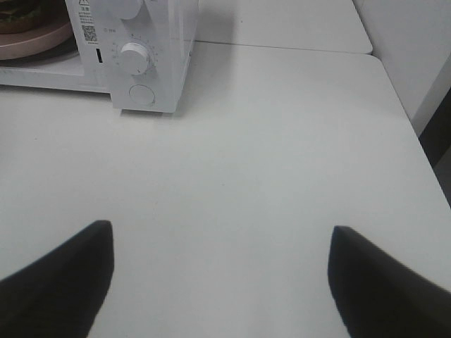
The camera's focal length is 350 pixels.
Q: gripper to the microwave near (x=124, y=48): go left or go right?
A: left
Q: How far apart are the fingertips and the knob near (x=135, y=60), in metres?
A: 0.372 m
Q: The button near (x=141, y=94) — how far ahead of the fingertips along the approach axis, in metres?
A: 0.396 m
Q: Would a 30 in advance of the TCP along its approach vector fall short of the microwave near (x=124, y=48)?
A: no
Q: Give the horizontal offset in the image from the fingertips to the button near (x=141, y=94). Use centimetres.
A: left by 11.0 cm
